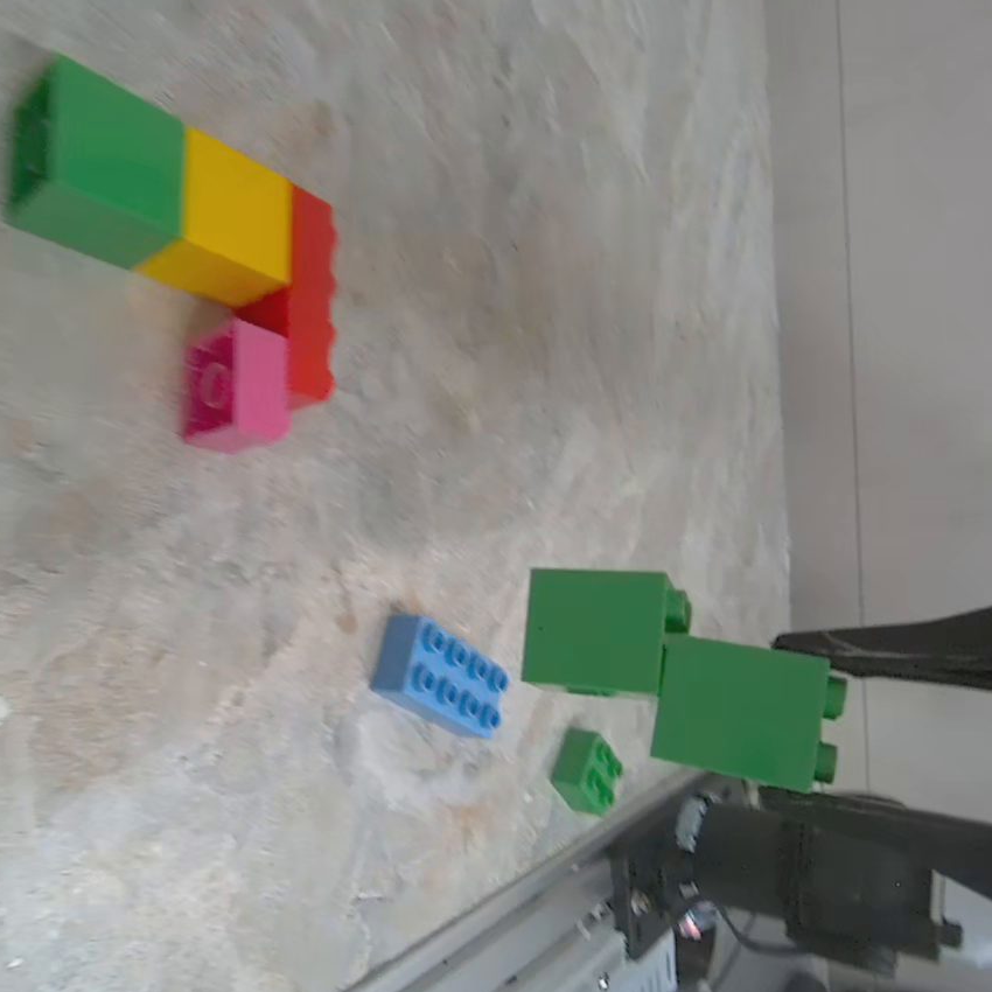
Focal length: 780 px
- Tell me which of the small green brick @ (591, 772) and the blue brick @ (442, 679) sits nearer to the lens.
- The blue brick
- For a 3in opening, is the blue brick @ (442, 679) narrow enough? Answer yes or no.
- Yes
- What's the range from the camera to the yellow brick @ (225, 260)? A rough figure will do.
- 24cm
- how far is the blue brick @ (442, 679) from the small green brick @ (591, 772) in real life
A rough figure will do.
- 13cm
